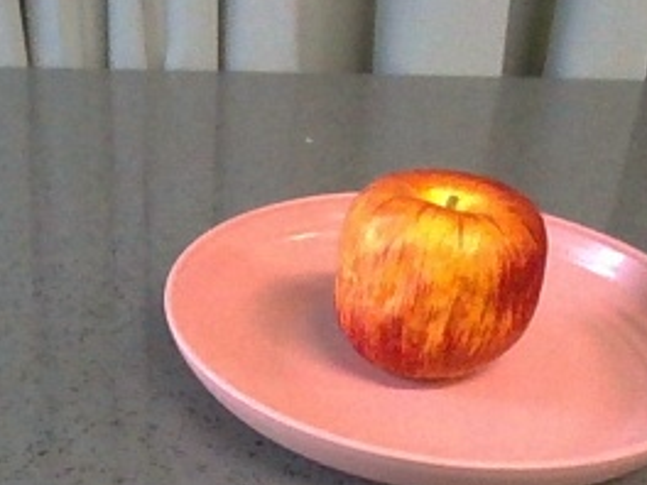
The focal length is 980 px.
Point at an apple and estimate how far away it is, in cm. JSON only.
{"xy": [442, 265], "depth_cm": 30.3}
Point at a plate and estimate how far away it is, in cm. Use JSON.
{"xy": [621, 368], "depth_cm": 34.9}
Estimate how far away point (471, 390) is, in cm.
34.1
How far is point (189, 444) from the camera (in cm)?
31.6
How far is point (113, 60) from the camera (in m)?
0.727
